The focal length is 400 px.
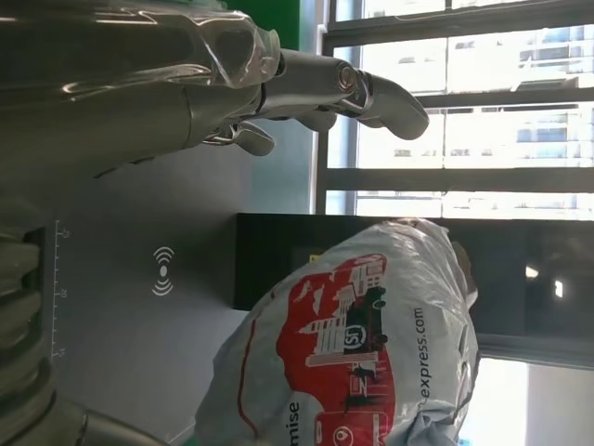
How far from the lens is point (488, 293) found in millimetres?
487

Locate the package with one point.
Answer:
[361, 344]

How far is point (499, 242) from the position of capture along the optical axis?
484mm

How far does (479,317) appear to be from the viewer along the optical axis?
1.609 feet

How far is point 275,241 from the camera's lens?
60.6cm
